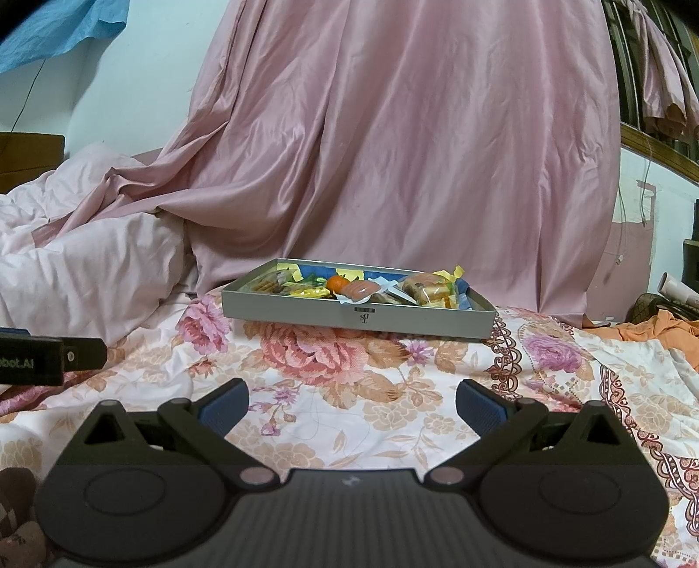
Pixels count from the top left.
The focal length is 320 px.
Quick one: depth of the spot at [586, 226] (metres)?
0.600 m
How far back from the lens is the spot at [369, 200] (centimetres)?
69.9 cm
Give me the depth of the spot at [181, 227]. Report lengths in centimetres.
49.5 cm
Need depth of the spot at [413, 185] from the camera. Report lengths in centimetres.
66.1 cm
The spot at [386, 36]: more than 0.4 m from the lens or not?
yes
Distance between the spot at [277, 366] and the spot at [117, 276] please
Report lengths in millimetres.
261 mm
